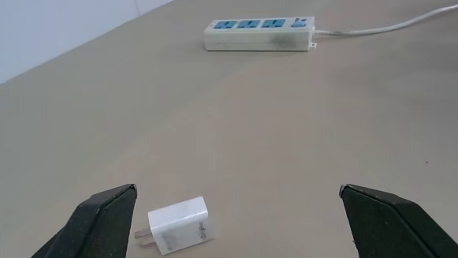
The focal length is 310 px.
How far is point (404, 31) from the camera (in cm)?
43.7
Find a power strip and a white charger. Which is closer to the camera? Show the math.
Power strip: at (284, 33), depth ~ 43.6 cm
White charger: at (179, 226), depth ~ 21.5 cm
Depths: 21.5 < 43.6
Closer to the camera: white charger
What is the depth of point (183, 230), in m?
0.219
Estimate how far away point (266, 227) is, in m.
0.234
